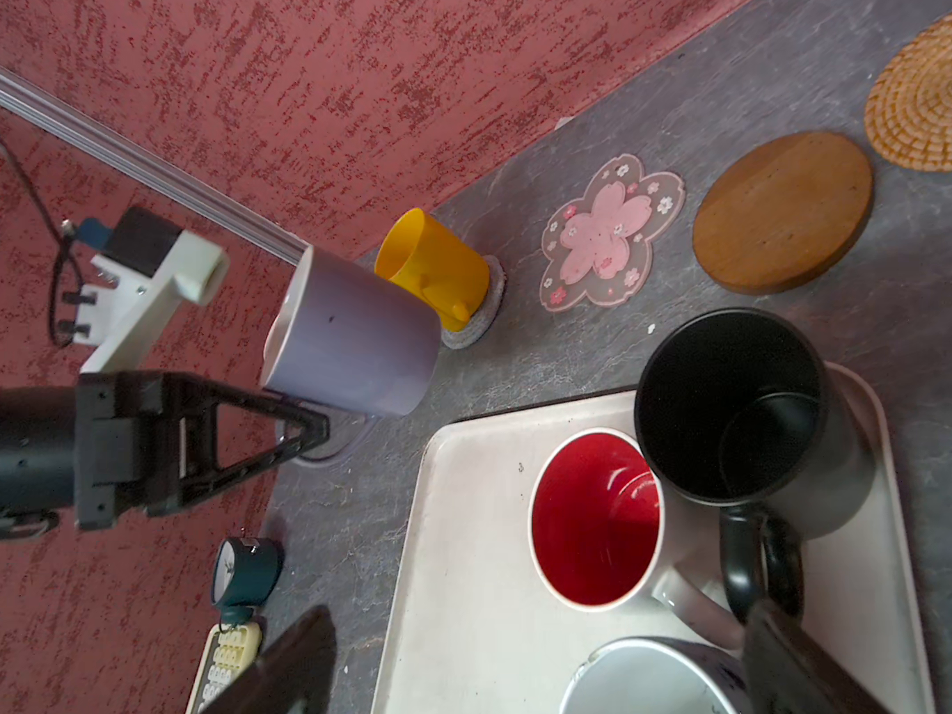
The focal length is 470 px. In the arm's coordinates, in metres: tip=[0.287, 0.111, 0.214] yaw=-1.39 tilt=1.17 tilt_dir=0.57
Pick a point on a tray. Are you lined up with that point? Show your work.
Tray: at (474, 611)
Where the gripper would land if lowered vertically: (817, 667)
Offset right in the picture: about -0.239 m
Offset up in the picture: about 0.040 m
Picture right, in the arm's axes = (cos(yaw), sin(yaw)) = (cos(-1.39), sin(-1.39)) = (0.180, -0.984)
Picture up, in the arm's axes = (-sin(yaw), cos(yaw)) = (0.984, 0.180)
Move = offset right * picture right + offset up * picture up = -0.239 * (0.180, -0.984) + 0.040 * (0.984, 0.180) = (-0.004, 0.242) m
Target = tip + move = (0.287, 0.111) + (-0.004, 0.242) = (0.283, 0.353) m
Distance to move = sqrt((-0.004)^2 + 0.242^2) = 0.242 m
Lined up (within 0.02 m)? 0.242 >= 0.02, so no
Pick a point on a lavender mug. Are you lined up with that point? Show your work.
Lavender mug: at (348, 337)
Where the gripper would land if lowered vertically: (817, 667)
Offset right in the picture: about -0.147 m
Offset up in the picture: about 0.145 m
Picture right, in the arm's axes = (cos(yaw), sin(yaw)) = (cos(-1.39), sin(-1.39)) = (0.180, -0.984)
Picture up, in the arm's axes = (-sin(yaw), cos(yaw)) = (0.984, 0.180)
Move = offset right * picture right + offset up * picture up = -0.147 * (0.180, -0.984) + 0.145 * (0.984, 0.180) = (0.116, 0.171) m
Target = tip + move = (0.287, 0.111) + (0.116, 0.171) = (0.403, 0.282) m
Distance to move = sqrt(0.116^2 + 0.171^2) = 0.207 m
Lined up (within 0.02 m)? 0.207 >= 0.02, so no
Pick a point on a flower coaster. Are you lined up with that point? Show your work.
Flower coaster: at (608, 233)
Where the gripper would land if lowered vertically: (817, 667)
Offset right in the picture: about -0.077 m
Offset up in the picture: about 0.317 m
Picture right, in the arm's axes = (cos(yaw), sin(yaw)) = (cos(-1.39), sin(-1.39)) = (0.180, -0.984)
Picture up, in the arm's axes = (-sin(yaw), cos(yaw)) = (0.984, 0.180)
Move = offset right * picture right + offset up * picture up = -0.077 * (0.180, -0.984) + 0.317 * (0.984, 0.180) = (0.298, 0.133) m
Target = tip + move = (0.287, 0.111) + (0.298, 0.133) = (0.585, 0.244) m
Distance to move = sqrt(0.298^2 + 0.133^2) = 0.326 m
Lined up (within 0.02 m)? 0.326 >= 0.02, so no
